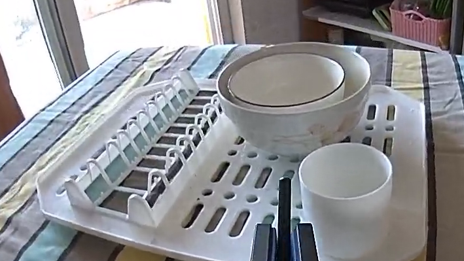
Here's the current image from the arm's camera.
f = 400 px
[request] With 12 o'clock as straight ahead, which is closer to the direction of the cup for a viewer in front of the camera looking back at it: 3 o'clock or 9 o'clock?
[reply] 9 o'clock
[request] Which side of the cup do I nudge, left or right, so it ends up farther from the middle of the image?
[reply] left
